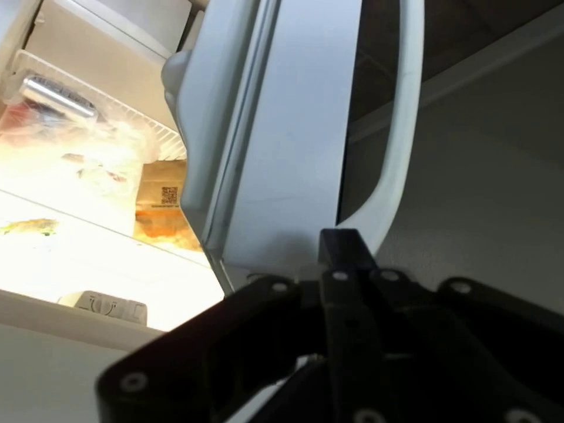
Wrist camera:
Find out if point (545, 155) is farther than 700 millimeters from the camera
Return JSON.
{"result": true}
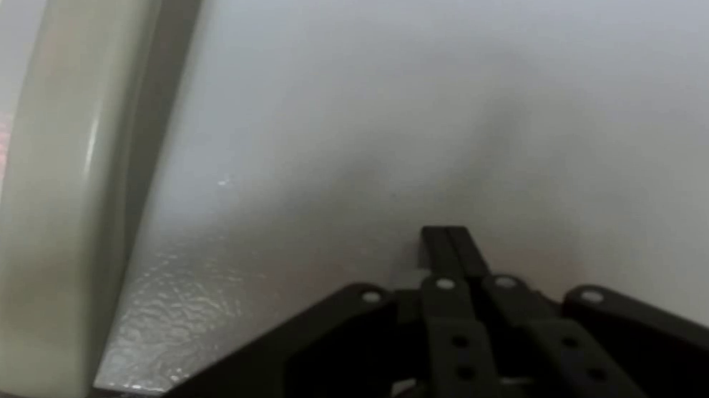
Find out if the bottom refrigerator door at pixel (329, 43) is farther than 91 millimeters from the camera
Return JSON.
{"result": true}
